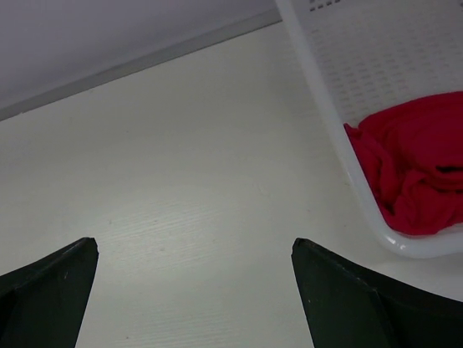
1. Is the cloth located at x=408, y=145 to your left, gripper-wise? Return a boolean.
False
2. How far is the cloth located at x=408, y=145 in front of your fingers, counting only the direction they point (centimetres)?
15.7 cm.
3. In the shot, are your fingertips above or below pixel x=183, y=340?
Above.
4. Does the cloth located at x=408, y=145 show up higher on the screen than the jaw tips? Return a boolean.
True.
